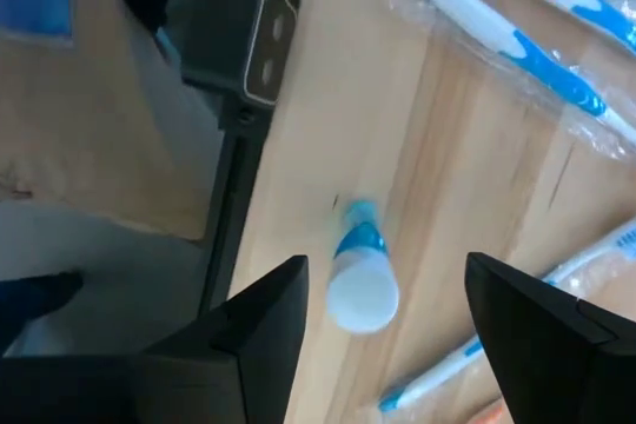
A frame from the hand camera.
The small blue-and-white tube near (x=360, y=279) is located 1.0 centimetres from the end effector's fingertips.
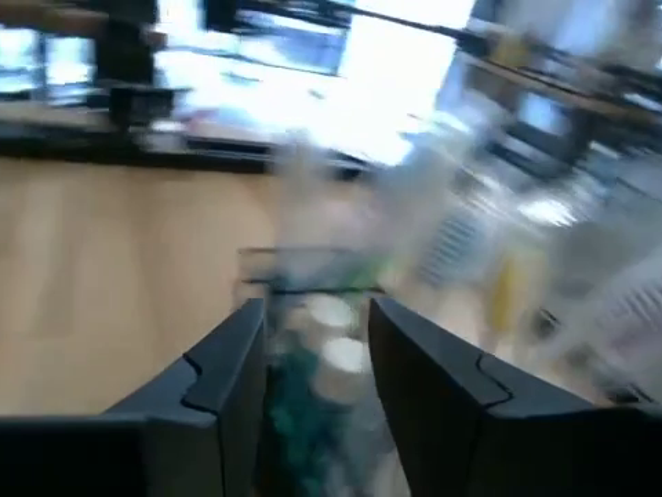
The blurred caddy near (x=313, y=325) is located 10.6 centimetres from the end effector's fingertips.
